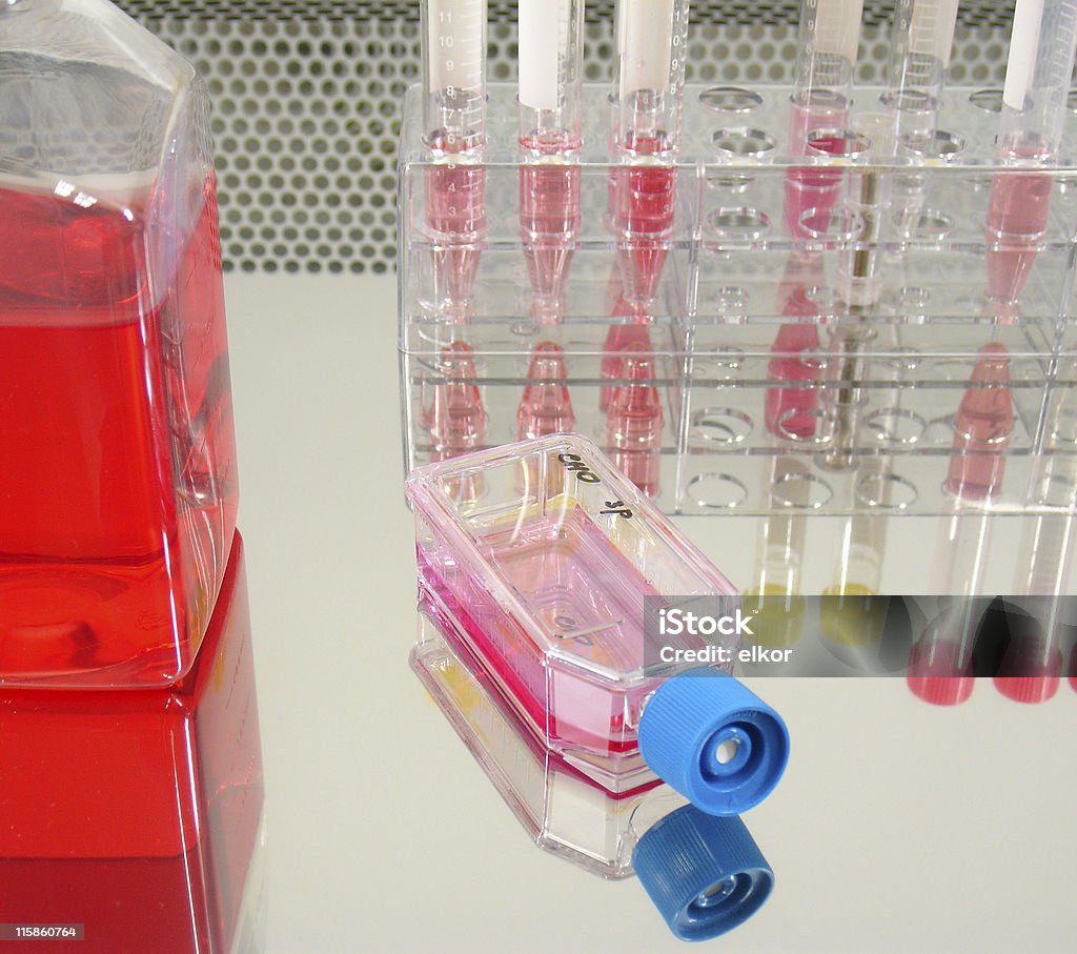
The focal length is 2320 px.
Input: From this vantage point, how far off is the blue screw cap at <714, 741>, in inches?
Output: 15.5 inches.
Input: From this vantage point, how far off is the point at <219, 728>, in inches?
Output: 17.3 inches.
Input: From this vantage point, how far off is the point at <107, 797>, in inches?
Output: 16.7 inches.
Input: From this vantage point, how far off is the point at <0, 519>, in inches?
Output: 16.5 inches.
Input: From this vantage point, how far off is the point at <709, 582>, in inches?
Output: 16.9 inches.
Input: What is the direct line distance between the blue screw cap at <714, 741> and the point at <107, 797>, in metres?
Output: 0.113 metres.
